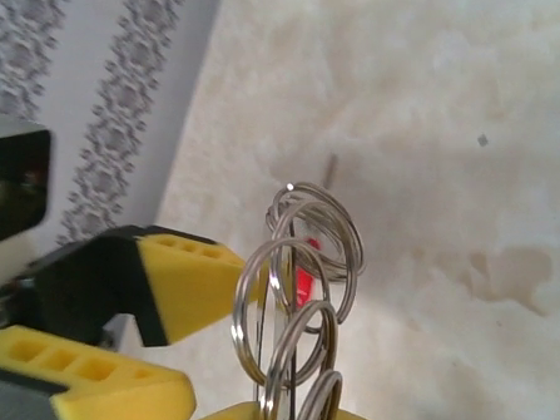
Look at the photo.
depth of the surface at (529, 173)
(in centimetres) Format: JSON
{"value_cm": 21.3}
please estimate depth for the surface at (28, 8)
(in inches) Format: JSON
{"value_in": 24.2}
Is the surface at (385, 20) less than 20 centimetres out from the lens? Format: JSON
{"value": false}
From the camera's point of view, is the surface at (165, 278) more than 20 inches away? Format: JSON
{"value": false}
